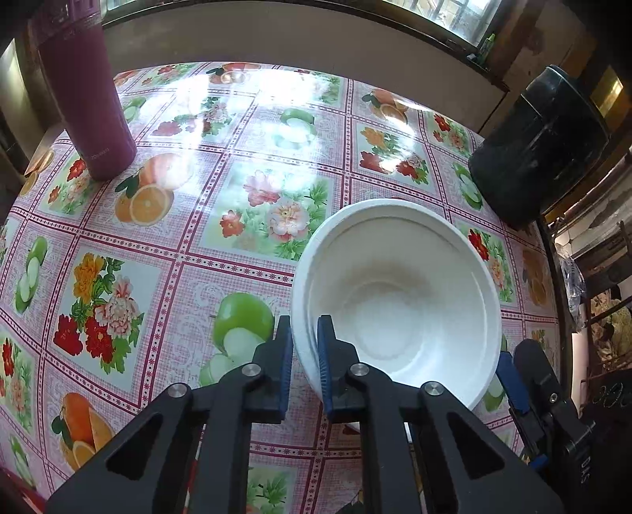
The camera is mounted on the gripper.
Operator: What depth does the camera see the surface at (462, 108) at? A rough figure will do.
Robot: 80 cm
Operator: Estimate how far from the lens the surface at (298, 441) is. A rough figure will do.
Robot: 13 cm
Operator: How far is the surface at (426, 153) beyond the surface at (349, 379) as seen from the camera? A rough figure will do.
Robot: 21 cm
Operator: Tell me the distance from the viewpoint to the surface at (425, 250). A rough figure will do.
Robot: 17 cm
